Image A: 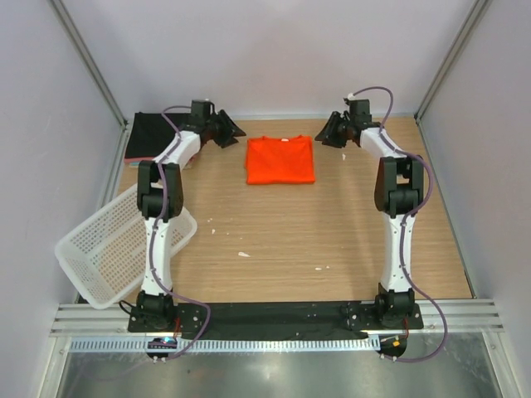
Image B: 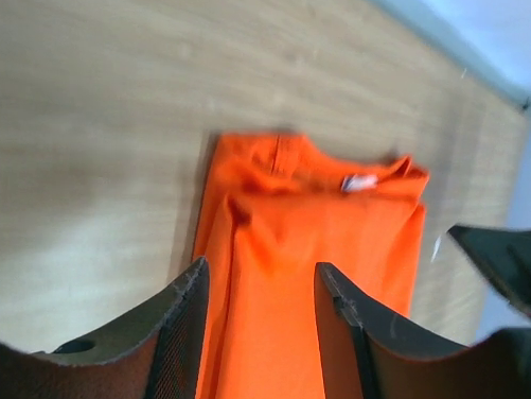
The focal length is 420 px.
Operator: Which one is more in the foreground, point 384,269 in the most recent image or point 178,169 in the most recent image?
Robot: Point 178,169 in the most recent image
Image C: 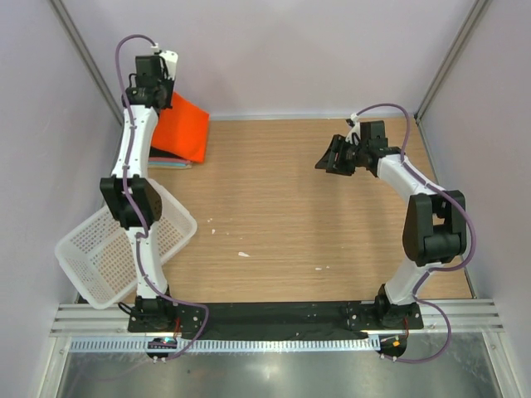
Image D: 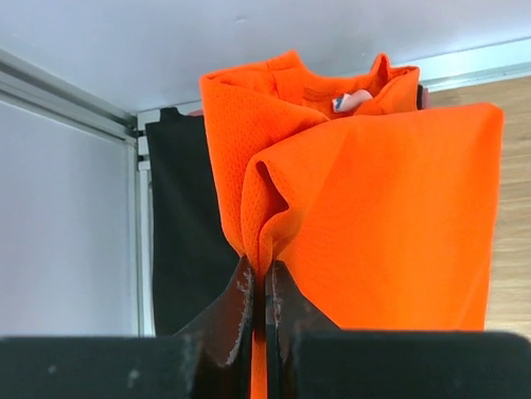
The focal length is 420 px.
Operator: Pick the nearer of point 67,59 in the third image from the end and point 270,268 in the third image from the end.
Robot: Point 67,59 in the third image from the end
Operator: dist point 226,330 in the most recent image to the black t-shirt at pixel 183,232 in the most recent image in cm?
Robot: Roughly 30.1 cm
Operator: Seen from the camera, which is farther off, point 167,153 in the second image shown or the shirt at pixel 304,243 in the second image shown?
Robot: The shirt at pixel 304,243 in the second image shown
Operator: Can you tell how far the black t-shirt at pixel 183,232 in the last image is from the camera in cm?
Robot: Roughly 37.5 cm
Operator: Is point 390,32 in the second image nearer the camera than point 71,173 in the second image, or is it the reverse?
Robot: Point 71,173 in the second image
